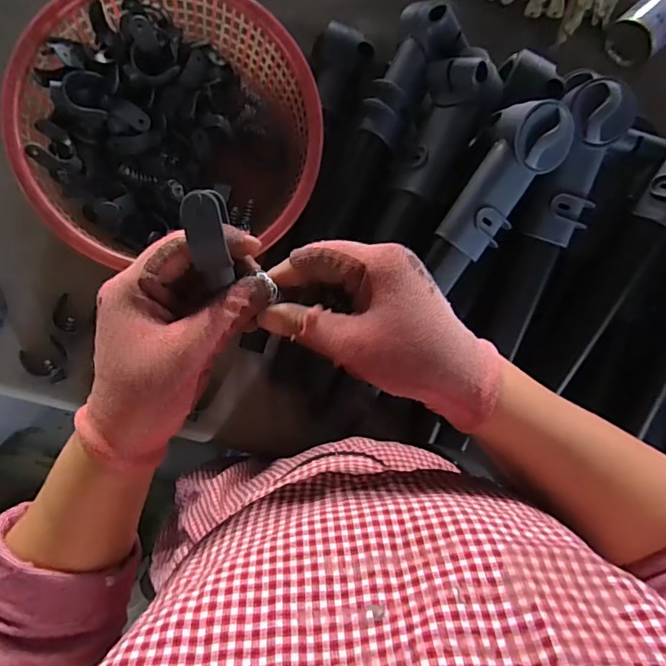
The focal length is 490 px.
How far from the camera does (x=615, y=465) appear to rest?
28.9 cm

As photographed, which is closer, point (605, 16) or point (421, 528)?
point (421, 528)

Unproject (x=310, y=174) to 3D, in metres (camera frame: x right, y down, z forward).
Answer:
(-0.024, -0.165, 0.508)

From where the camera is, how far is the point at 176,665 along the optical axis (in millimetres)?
187

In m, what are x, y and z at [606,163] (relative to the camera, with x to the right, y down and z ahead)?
(0.303, -0.188, 0.559)

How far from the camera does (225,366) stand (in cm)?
56.8

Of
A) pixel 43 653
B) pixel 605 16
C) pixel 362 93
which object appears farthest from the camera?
pixel 605 16

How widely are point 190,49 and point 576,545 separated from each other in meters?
0.55

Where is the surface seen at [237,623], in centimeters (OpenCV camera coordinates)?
(-4.0, 12.0, 20.2)

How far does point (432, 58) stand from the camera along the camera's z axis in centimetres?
52.5

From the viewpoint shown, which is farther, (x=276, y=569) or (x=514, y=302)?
(x=514, y=302)

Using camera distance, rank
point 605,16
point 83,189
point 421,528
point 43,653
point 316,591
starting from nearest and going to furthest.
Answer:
1. point 316,591
2. point 421,528
3. point 43,653
4. point 83,189
5. point 605,16

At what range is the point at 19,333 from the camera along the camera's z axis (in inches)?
20.86

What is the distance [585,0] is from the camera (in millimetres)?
638

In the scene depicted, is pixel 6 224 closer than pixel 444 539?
No

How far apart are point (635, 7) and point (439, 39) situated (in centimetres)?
33.2

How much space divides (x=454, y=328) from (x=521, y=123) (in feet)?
0.99

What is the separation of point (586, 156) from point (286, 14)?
0.38 m

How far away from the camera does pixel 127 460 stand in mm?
259

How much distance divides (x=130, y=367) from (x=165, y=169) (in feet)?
1.16

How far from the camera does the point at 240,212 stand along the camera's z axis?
57.5 cm

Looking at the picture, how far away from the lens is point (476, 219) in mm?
495

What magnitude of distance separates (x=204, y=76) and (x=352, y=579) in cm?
50.7
